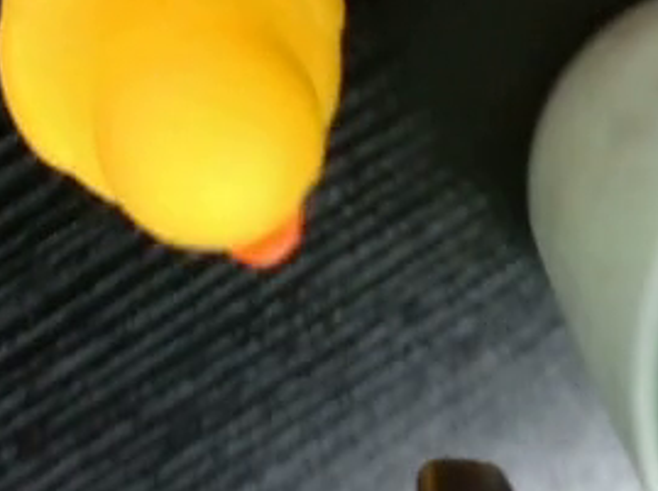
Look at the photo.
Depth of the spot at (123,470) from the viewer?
Around 22.9 centimetres.

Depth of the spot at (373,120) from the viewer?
Around 22.8 centimetres.

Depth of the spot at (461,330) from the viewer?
Around 23.5 centimetres.

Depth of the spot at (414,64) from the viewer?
Around 22.8 centimetres.

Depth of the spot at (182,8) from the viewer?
Around 19.0 centimetres.

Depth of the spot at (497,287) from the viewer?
Around 23.4 centimetres.

